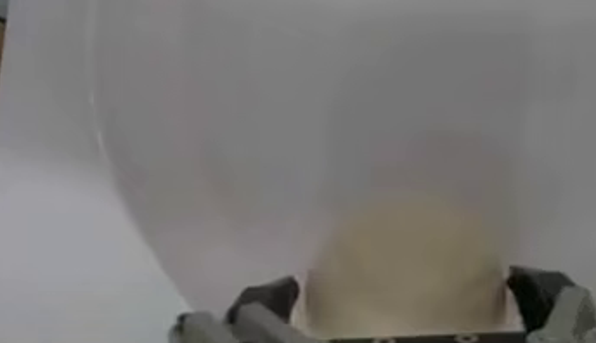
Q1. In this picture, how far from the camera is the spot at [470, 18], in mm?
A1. 233 millimeters

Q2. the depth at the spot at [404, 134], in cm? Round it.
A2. 24 centimeters

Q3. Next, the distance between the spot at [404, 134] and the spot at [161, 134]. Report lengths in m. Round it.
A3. 0.10 meters

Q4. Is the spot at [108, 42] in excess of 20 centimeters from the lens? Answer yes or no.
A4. yes

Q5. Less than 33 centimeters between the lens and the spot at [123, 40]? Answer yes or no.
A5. yes

